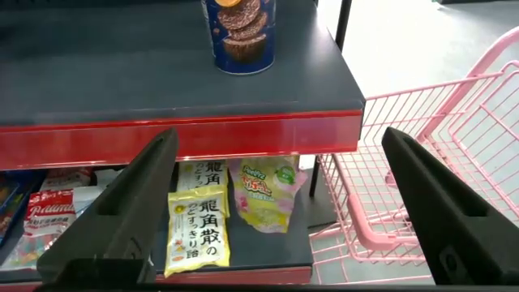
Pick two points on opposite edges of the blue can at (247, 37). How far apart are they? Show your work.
True span ≈ 6.4 cm
Endpoints: (211, 37), (273, 37)
Span in pixels = 273 - 211 = 62 px
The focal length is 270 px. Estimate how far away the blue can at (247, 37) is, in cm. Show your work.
Distance = focal length * true span / span in pixels = 270 * 6.4 / 62 = 27.9 cm
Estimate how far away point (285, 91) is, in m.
0.271
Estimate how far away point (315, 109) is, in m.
0.262
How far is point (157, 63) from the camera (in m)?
0.310
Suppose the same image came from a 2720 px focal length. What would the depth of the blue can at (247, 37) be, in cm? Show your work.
Distance = focal length * true span / span in pixels = 2720 * 6.4 / 62 = 280.8 cm
